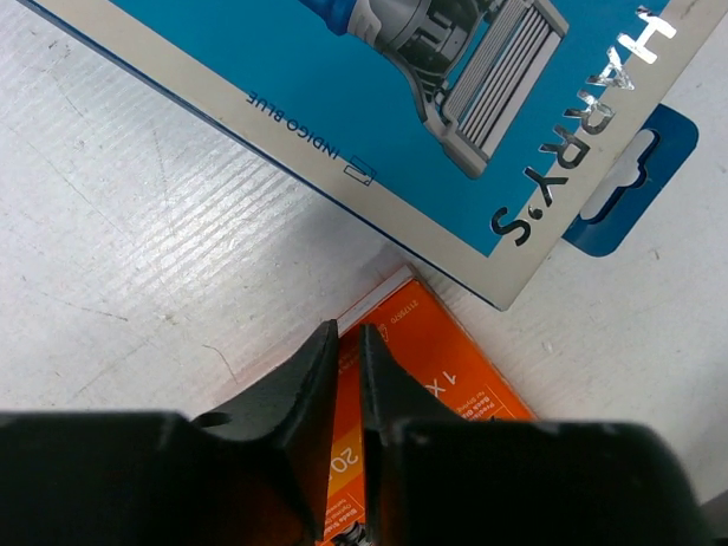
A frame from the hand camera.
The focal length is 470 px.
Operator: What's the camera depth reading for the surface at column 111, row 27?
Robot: roughly 4.7 inches
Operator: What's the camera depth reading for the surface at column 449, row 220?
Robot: roughly 5.3 inches
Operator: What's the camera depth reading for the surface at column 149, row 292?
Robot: roughly 6.6 inches
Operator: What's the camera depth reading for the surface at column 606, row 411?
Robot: roughly 7.6 inches
